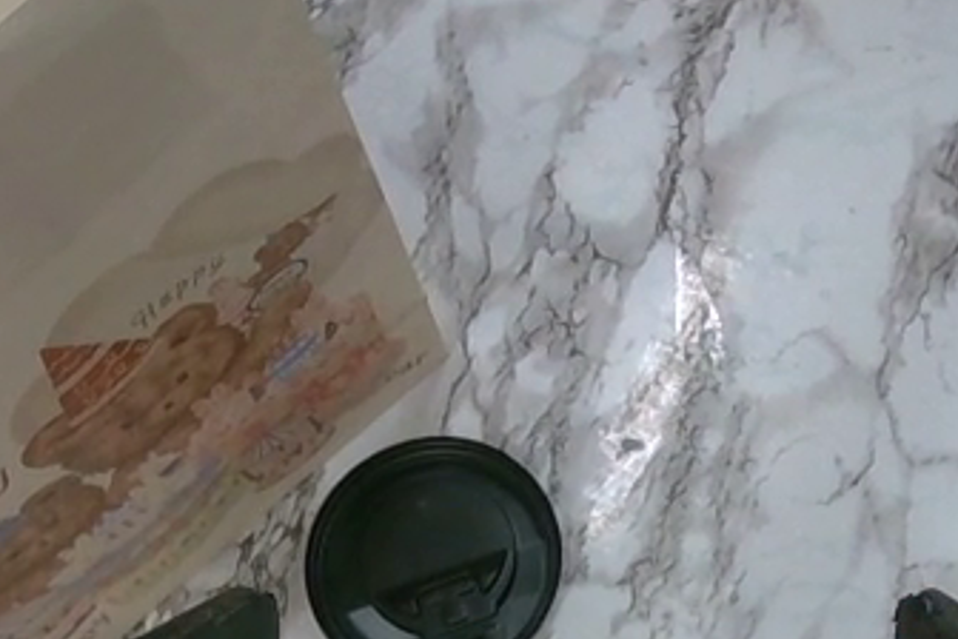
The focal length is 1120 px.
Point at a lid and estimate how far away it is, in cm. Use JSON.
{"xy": [434, 554], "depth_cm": 41.5}
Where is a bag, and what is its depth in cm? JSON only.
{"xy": [61, 275], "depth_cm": 22.0}
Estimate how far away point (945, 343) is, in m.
0.444
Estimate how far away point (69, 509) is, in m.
0.303
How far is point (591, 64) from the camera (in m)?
0.467
